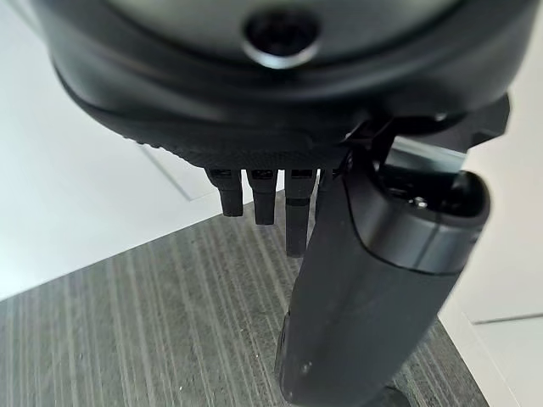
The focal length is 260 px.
<question>Distance from the spot at pixel <175, 296> to the spot at pixel <247, 359>, in mm? Just the number.</question>
<answer>200</answer>
<question>Distance from the spot at pixel <30, 316> to the spot at pixel <412, 348>, in mm? Just the number.</question>
<answer>799</answer>
<question>Distance from the spot at pixel <466, 369> to the spot at pixel <180, 266>, in mm? Just the number.</question>
<answer>613</answer>
<question>Which would the camera see as farther away: the spot at pixel <30, 316> or the spot at pixel <196, 380>?</question>
<answer>spot at pixel <30, 316></answer>
<question>Which one's nearer, the spot at pixel <247, 359> or the spot at pixel <412, 348>?</question>
<answer>spot at pixel <412, 348></answer>
<question>How far from the camera would you say the spot at pixel <180, 266> is, in mm? Just the number.</question>
<answer>572</answer>
<question>How far away does the spot at pixel <175, 296> sit from the point where this was shot, in mm? Just the number.</question>
<answer>548</answer>
<question>What's the camera depth reading for the spot at pixel <466, 369>, in mm? Just the number.</question>
<answer>488</answer>
